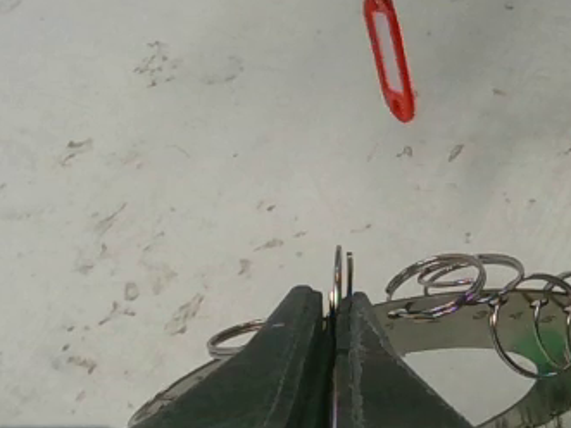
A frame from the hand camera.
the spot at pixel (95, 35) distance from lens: 47.8 centimeters.
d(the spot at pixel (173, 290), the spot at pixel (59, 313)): 5.7 centimeters.
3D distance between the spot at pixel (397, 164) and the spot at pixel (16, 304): 19.7 centimeters.
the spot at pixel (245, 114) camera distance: 40.4 centimeters.
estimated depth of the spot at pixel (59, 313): 36.4 centimeters.
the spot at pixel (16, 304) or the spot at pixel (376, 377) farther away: The spot at pixel (16, 304).
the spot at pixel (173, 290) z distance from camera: 35.3 centimeters.
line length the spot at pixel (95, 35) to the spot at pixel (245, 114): 13.4 centimeters.
